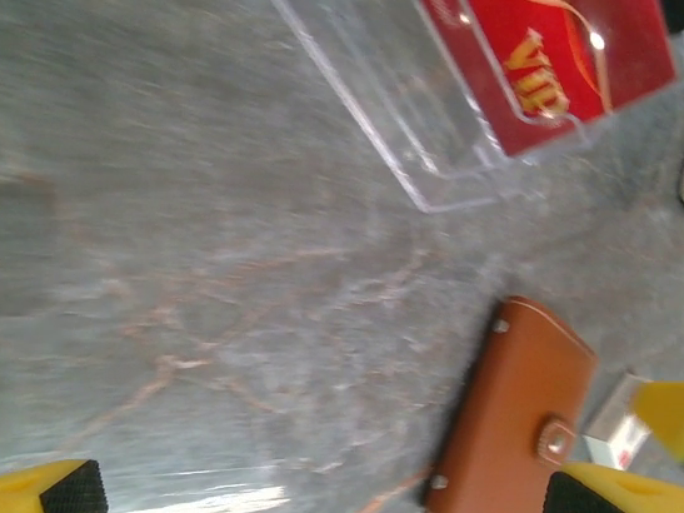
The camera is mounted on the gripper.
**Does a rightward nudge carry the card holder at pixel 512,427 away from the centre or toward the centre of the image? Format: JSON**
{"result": "away from the centre"}

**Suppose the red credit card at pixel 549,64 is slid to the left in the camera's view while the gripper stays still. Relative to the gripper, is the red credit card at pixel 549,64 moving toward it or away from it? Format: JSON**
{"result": "toward it"}

